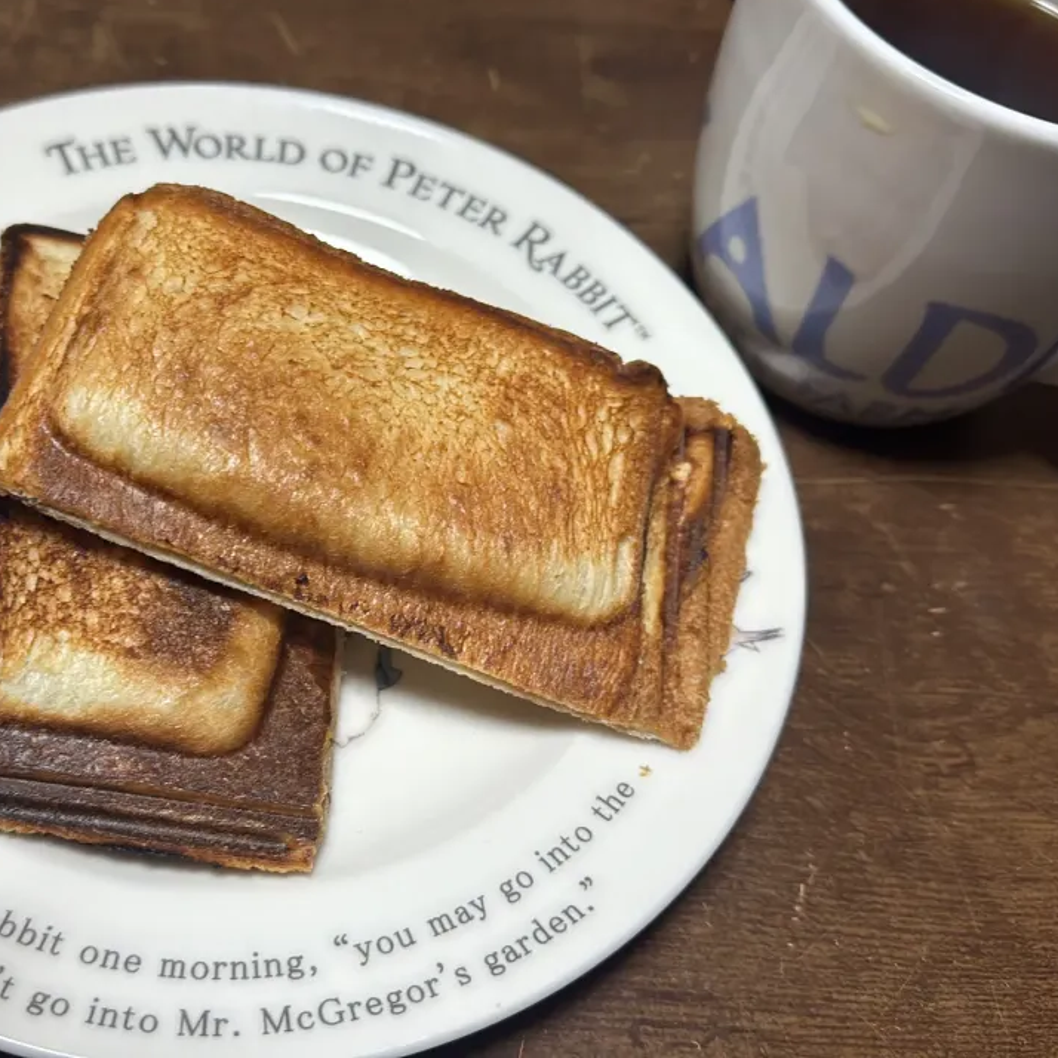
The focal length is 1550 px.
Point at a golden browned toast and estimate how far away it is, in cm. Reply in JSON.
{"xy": [360, 452], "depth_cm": 25.4}
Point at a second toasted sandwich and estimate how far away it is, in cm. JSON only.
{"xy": [105, 671], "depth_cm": 25.7}
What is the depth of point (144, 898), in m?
0.24
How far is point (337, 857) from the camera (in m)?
0.26
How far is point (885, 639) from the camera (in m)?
0.30
